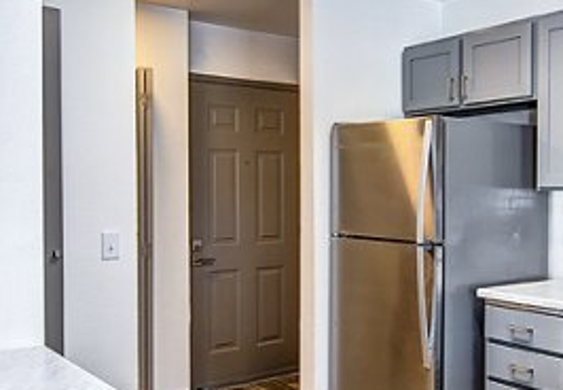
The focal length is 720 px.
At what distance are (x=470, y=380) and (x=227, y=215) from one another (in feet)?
7.23

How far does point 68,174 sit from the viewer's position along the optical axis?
9.45 feet

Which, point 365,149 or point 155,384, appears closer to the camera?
point 365,149

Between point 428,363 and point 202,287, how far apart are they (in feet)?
6.75

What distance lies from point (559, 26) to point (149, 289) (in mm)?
2754

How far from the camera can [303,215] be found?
3.66 m

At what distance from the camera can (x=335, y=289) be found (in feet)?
11.8

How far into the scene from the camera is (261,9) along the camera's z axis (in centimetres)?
434

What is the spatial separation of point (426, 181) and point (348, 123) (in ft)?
2.07

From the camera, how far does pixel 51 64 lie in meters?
2.72

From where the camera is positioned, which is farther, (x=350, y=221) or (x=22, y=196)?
(x=350, y=221)

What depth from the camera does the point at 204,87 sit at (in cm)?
473

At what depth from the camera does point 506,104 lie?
129 inches

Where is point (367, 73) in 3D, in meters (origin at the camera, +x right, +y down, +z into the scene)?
(0.45, -0.63, 3.73)

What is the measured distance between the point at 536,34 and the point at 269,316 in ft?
9.07

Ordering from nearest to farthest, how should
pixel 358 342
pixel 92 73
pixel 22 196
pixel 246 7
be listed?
pixel 22 196 < pixel 92 73 < pixel 358 342 < pixel 246 7

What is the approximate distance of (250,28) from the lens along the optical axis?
4.86 metres

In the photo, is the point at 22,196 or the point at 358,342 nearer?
the point at 22,196

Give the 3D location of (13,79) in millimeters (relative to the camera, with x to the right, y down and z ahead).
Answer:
(-683, -301, 2009)

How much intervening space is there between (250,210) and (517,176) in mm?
2159

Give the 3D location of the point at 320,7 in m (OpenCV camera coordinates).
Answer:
(0.20, -0.93, 3.59)

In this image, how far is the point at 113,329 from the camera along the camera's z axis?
295 cm

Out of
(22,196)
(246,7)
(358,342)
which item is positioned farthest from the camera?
(246,7)
